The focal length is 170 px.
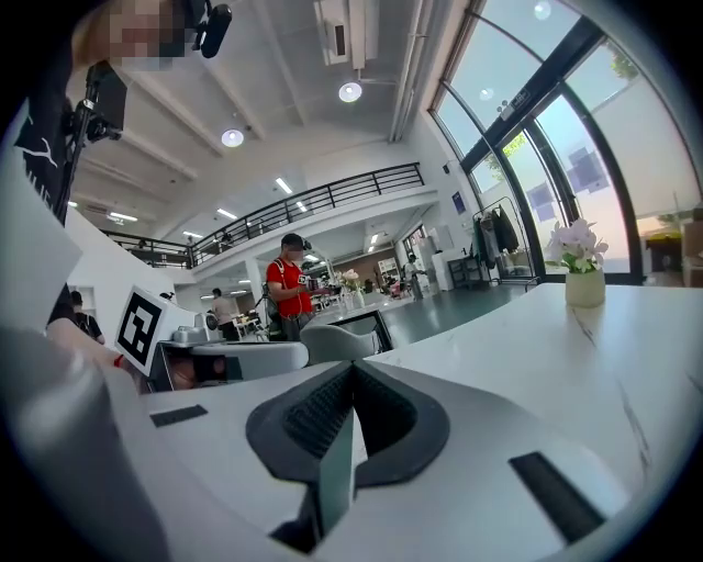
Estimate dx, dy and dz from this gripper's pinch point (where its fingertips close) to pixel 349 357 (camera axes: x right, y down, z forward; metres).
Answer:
(-0.015, 0.370, 0.746)

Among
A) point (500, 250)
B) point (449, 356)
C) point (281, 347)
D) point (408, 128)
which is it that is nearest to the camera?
point (281, 347)

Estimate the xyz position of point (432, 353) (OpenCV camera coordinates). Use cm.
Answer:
(17.8, 17.0, 34.0)

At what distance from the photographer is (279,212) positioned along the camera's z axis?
4367 millimetres

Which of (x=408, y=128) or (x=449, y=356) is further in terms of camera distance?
(x=408, y=128)

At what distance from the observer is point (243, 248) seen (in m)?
3.994

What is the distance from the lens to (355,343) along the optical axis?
843 mm

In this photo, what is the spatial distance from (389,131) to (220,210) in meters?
6.740

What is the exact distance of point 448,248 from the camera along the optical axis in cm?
395.9

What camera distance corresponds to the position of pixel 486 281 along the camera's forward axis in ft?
9.816

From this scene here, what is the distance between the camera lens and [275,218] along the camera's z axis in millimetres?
4404

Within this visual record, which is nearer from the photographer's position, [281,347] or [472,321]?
[281,347]

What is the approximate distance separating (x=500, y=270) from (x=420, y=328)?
88.25 inches

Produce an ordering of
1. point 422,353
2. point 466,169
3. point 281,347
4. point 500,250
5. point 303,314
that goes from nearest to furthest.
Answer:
point 281,347, point 422,353, point 303,314, point 500,250, point 466,169

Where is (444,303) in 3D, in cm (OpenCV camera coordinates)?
(186.1, 49.4, 315.7)

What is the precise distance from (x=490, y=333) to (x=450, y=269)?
4.038 meters

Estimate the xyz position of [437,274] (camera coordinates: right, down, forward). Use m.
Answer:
(2.290, -0.126, 4.253)

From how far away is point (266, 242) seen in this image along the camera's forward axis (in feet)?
13.254

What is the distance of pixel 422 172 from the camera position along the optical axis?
407.9cm

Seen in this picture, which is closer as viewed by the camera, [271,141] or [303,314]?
[303,314]

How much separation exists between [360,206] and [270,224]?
2437mm

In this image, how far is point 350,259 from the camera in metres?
6.020

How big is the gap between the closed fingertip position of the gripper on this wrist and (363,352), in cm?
84.3

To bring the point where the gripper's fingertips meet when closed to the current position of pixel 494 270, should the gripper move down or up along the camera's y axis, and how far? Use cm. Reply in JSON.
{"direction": "up", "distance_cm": 23.8}

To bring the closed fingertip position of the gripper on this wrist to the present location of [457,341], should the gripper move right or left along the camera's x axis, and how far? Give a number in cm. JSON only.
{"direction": "right", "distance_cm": 25.3}

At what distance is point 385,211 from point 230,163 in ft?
17.847

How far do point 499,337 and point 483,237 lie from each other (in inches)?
124.05
